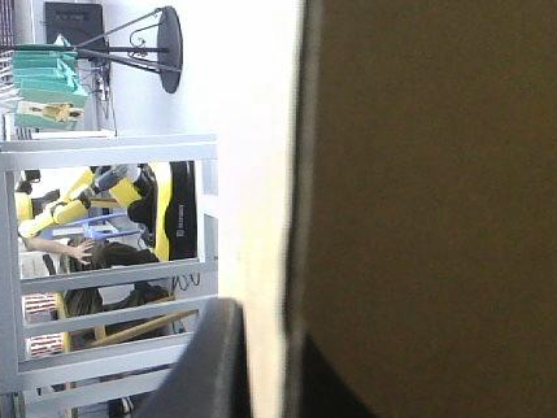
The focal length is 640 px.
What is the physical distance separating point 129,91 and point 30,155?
3.155 metres

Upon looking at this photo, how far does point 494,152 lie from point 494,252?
0.047ft

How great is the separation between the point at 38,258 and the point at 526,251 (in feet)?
12.598

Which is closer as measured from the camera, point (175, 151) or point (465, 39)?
point (465, 39)

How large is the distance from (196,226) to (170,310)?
1.561ft

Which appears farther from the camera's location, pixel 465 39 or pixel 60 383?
pixel 60 383

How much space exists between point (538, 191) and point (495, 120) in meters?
0.012

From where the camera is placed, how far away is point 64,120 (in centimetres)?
337.9

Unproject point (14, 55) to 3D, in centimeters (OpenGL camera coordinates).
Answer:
(-139.0, 81.3, -330.5)

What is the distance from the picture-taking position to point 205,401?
82mm

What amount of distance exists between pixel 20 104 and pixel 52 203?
0.542m

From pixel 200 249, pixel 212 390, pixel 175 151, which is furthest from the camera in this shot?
pixel 200 249

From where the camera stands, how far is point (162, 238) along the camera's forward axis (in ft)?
11.540

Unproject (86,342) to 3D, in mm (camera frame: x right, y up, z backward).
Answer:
(-1015, -702, -3395)

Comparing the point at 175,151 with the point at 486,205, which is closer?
the point at 486,205

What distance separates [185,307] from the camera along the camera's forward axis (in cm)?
348.5

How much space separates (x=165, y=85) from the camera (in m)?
3.804

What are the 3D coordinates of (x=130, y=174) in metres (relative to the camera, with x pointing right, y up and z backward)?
(-0.811, 0.189, -3.478)

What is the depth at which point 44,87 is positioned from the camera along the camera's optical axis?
325.5cm

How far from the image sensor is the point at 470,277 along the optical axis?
0.094 m

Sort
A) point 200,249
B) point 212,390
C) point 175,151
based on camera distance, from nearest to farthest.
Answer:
point 212,390, point 175,151, point 200,249

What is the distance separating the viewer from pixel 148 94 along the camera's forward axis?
163.12 inches

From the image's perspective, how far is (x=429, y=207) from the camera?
9.1 cm
